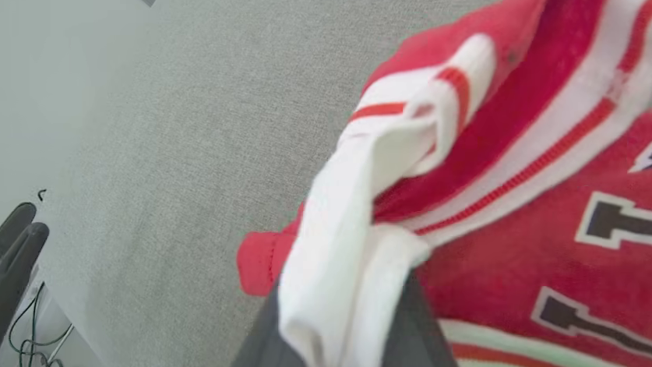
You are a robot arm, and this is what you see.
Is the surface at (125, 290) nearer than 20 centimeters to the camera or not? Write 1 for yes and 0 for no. 0
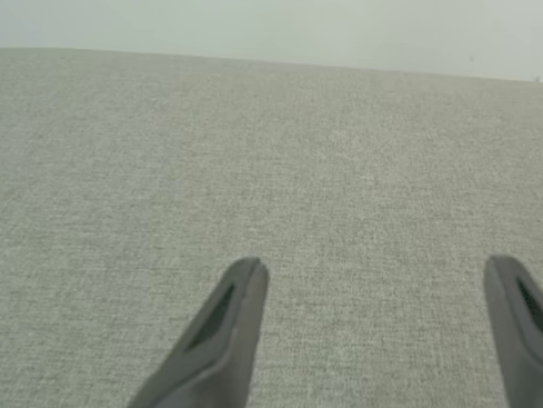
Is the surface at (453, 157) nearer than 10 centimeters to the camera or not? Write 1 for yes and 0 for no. 0
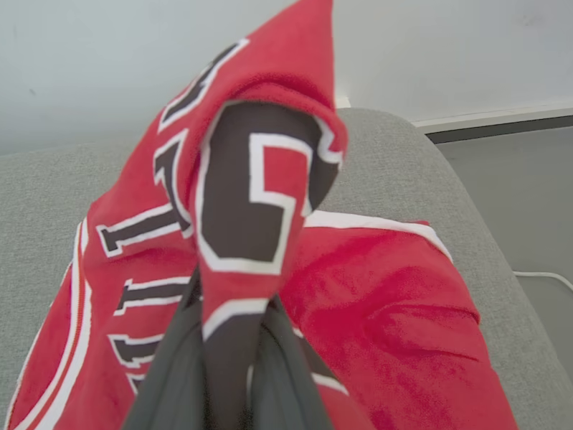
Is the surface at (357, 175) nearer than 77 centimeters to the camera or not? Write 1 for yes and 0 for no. 1
